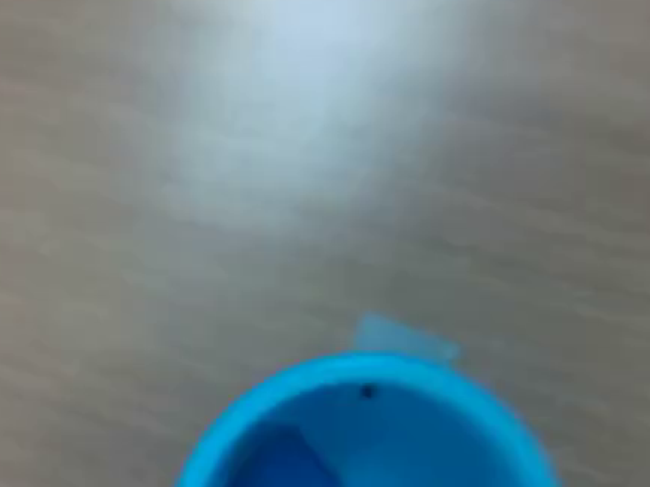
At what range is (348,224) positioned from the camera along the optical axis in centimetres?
30.0

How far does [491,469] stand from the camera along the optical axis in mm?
255

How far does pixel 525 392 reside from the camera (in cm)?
29.6

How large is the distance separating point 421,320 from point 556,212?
5.5 centimetres

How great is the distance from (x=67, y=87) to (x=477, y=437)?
17.5cm

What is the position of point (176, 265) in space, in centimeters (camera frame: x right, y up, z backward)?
(-5.0, -0.7, -30.2)

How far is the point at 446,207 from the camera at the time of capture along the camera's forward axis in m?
0.299

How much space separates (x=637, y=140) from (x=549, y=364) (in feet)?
0.248

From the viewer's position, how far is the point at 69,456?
30.1 centimetres

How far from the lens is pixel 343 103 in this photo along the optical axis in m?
0.301

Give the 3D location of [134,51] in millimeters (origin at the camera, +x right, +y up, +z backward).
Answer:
(-63, 64, -304)

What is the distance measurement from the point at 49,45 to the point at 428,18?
0.411ft

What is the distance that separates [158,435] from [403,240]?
0.104m

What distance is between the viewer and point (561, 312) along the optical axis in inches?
11.69

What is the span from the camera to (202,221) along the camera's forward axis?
0.990 ft

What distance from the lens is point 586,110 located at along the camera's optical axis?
299 millimetres

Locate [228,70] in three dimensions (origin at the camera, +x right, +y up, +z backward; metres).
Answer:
(-0.032, 0.057, -0.303)

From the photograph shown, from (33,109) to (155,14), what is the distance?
0.170 ft
